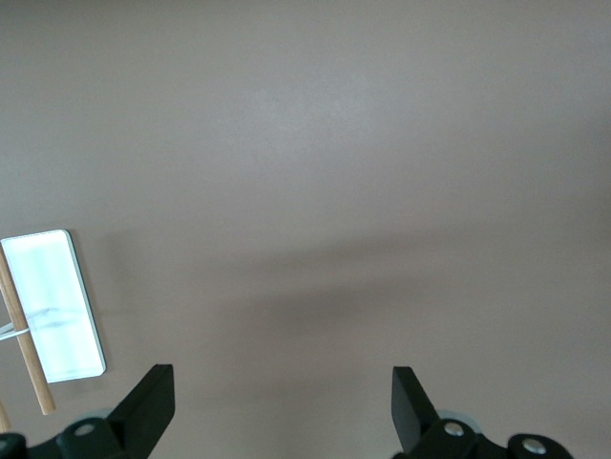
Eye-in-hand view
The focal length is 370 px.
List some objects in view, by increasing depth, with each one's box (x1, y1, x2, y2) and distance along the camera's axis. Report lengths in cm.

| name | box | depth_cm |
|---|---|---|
| wooden stick | [0, 244, 55, 415] | 49.7 |
| white rectangular smartphone | [1, 230, 106, 382] | 57.7 |

